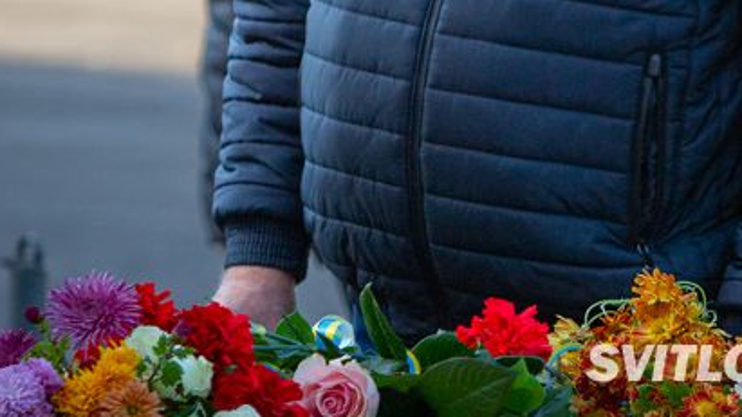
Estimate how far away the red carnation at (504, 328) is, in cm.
603.9
